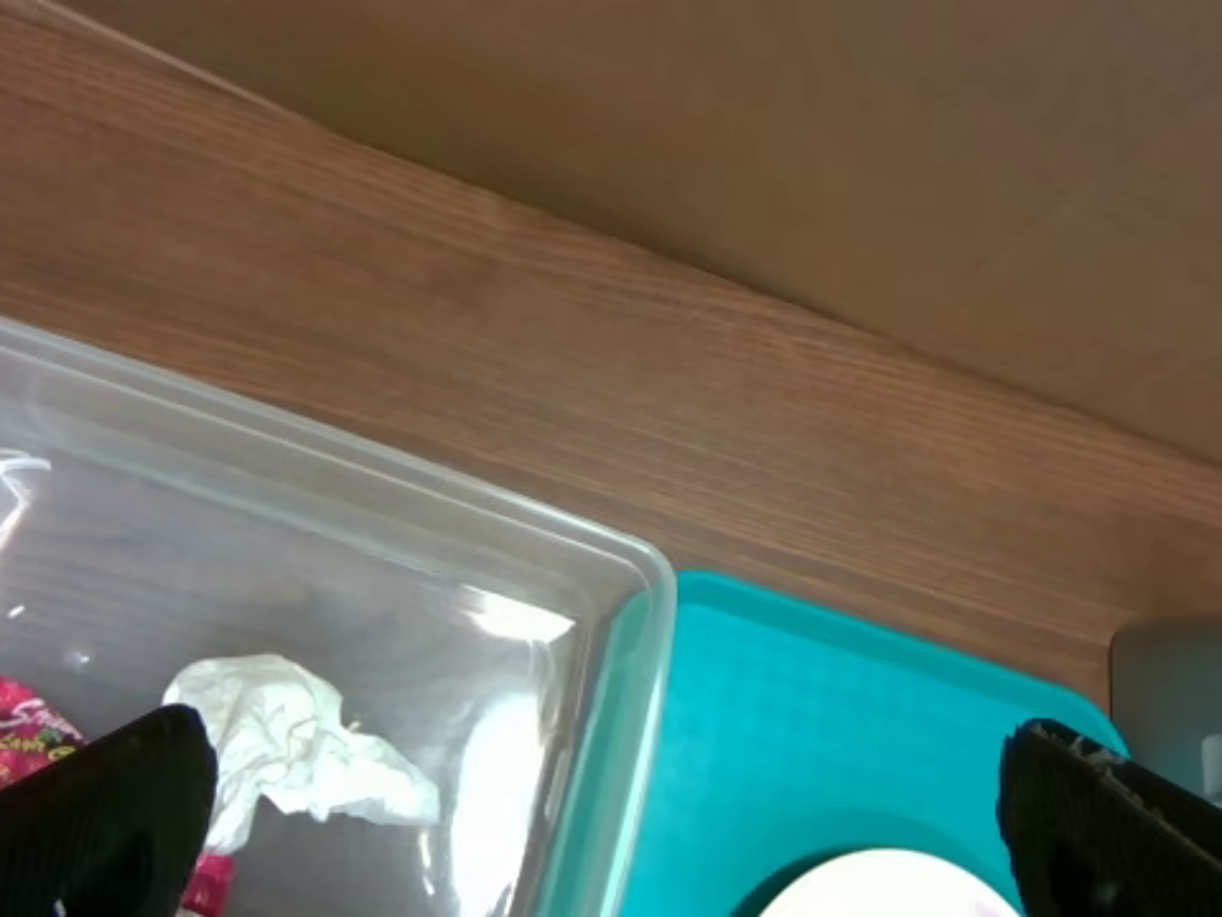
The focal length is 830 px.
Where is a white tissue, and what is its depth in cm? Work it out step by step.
Position in the image: (294, 760)
Edges: (288, 661), (310, 815)
Apparent size = √((310 - 288)² + (815 - 661)²) = 156 px
Real size ≈ 5.9 cm
Depth = focal length × real size / apparent size = 830 × 5.9 / 156 = 31.4 cm
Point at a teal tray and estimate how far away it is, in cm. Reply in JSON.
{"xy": [838, 724], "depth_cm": 42.7}
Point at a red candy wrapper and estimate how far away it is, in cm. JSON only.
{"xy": [6, 737], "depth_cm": 30.5}
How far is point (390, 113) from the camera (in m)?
0.464
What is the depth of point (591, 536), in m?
0.323
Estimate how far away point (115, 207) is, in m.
0.429
